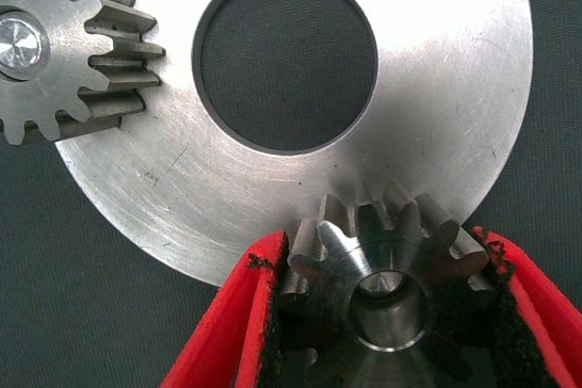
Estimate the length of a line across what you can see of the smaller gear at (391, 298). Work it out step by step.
Physical size ~ 3.5 cm
Endpoints: (292, 269), (469, 322)
Size in the image = sqrt((469 - 292)**2 + (322 - 269)**2) = 185 px
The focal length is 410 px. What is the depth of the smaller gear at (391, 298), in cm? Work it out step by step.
Distance = focal length * physical size / size in the image = 410 * 3.5 / 185 = 7.8 cm
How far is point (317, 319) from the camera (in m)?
0.08
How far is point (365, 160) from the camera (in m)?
0.12
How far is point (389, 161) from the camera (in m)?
0.12
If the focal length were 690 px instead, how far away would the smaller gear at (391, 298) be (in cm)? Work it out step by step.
Distance = focal length * physical size / size in the image = 690 * 3.5 / 185 = 13.1 cm
